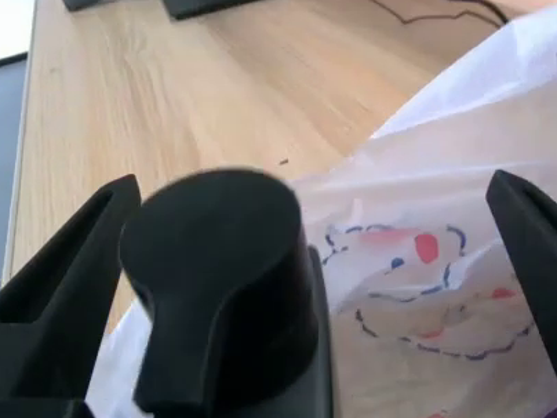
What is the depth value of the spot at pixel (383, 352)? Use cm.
16.8 centimeters
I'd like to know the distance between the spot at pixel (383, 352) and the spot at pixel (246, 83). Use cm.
34.2 centimeters
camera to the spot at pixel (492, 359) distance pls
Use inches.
6.3 inches
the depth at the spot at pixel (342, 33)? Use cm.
52.4 centimeters
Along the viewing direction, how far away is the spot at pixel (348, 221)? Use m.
0.174 meters
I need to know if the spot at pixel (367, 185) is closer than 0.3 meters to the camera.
yep
